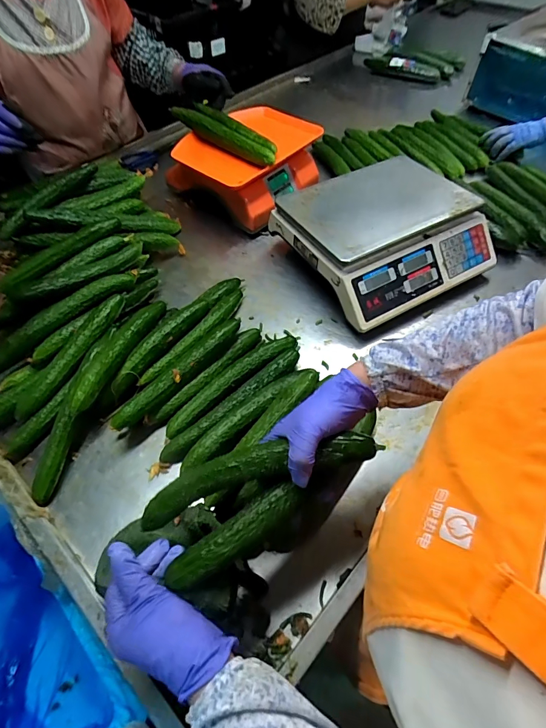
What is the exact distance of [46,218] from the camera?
0.69 meters

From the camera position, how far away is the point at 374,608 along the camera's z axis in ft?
0.77

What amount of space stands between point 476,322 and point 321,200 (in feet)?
1.43

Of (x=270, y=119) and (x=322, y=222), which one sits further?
(x=270, y=119)

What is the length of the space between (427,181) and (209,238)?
457 millimetres

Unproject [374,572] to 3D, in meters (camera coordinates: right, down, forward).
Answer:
(0.067, 0.136, 0.247)

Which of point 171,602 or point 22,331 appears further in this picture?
point 22,331

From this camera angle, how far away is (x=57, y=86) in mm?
856

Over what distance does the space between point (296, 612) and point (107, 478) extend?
305mm

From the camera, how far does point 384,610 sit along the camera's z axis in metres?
0.22

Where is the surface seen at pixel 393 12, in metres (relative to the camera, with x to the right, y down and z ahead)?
(0.391, -1.139, 1.222)

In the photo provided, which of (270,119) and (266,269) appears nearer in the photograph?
(266,269)

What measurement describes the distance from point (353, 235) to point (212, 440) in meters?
0.41

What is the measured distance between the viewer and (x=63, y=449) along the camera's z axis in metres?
0.52

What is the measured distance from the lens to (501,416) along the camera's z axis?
0.23 metres

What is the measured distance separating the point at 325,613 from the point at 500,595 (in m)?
0.31

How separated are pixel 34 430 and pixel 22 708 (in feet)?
1.42

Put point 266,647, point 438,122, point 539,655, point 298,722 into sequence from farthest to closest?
point 438,122
point 266,647
point 298,722
point 539,655

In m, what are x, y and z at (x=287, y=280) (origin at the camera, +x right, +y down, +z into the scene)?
(0.030, -0.167, 0.756)

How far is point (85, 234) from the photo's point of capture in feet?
2.21

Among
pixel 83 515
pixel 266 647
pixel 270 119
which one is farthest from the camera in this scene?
pixel 270 119

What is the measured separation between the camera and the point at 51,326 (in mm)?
596

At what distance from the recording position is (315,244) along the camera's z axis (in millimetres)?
653
